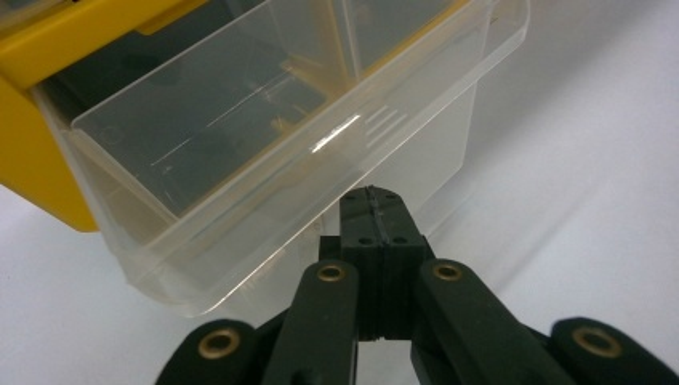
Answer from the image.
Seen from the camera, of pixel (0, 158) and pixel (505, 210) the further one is pixel (505, 210).
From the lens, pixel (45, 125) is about 10.8cm away.
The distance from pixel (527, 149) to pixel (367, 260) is 15.0cm.
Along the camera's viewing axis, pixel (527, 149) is 18.7cm out.
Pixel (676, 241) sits 14.5cm from the camera.
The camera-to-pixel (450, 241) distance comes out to 16.6cm.
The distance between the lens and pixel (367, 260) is 7.8cm.
